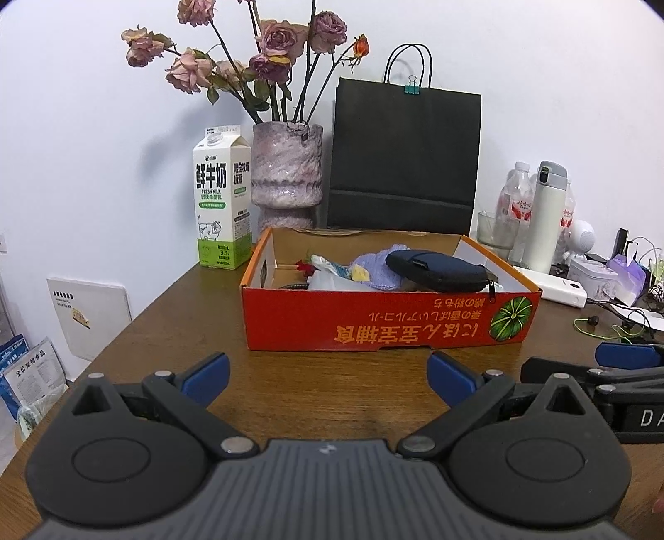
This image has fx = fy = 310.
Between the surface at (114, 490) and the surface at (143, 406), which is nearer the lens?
The surface at (114, 490), by the look of it.
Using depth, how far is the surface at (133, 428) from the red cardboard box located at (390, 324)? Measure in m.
Around 0.259 metres, point to point.
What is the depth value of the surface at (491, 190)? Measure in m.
The surface at (491, 190) sits about 0.590 metres away.
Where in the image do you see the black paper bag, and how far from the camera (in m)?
(404, 153), 0.482 metres
